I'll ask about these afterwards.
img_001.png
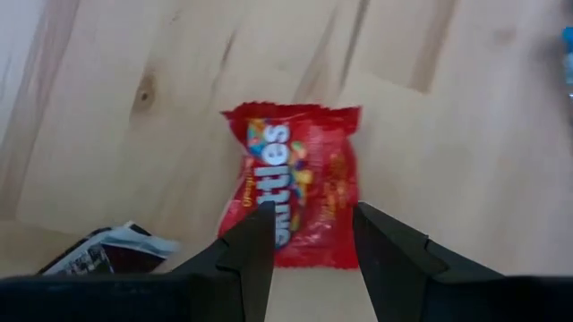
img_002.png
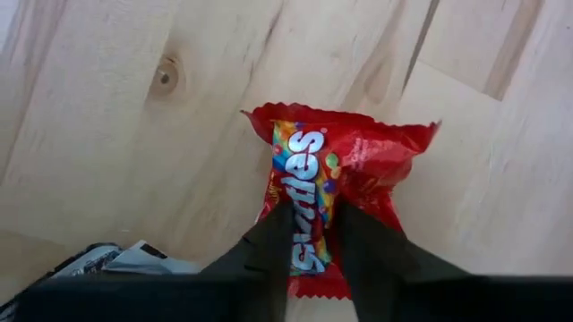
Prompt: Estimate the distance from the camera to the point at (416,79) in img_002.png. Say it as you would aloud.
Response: eleven centimetres

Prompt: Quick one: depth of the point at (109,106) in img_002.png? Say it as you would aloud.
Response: nine centimetres

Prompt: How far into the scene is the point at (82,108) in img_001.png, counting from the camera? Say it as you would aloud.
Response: twelve centimetres

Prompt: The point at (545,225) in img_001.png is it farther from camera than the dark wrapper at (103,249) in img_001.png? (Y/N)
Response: Y

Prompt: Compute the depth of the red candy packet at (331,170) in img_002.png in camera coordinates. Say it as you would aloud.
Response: nine centimetres

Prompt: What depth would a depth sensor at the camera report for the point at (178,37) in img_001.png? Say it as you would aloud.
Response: thirteen centimetres

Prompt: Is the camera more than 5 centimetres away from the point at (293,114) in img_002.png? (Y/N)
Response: Y

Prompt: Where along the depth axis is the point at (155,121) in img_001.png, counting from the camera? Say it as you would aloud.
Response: thirteen centimetres

